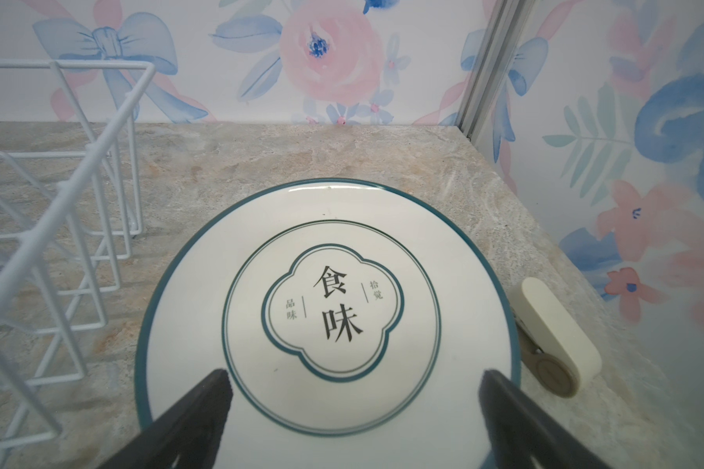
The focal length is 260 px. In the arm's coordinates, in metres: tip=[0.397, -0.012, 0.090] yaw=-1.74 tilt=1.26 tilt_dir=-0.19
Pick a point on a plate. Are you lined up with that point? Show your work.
Plate: at (329, 308)
Spot straight below the gripper: (345, 418)
Offset right in the picture ~ -0.011 m
Offset up in the picture ~ 0.055 m
Picture right, in the arm's axes = (cos(yaw), sin(yaw)) = (cos(-1.74), sin(-1.74)) = (-0.168, -0.986)
Picture up, in the arm's axes = (-sin(yaw), cos(yaw)) = (0.986, -0.168)
Move = offset right * picture right + offset up * picture up = -0.011 * (-0.168, -0.986) + 0.055 * (0.986, -0.168) = (0.056, 0.002) m
Goal = tip + move = (0.397, -0.012) + (0.056, 0.002) = (0.453, -0.010) m
Distance to move = sqrt(0.056**2 + 0.002**2) = 0.056 m
Lined up (within 0.02 m)? 0.056 >= 0.02, so no
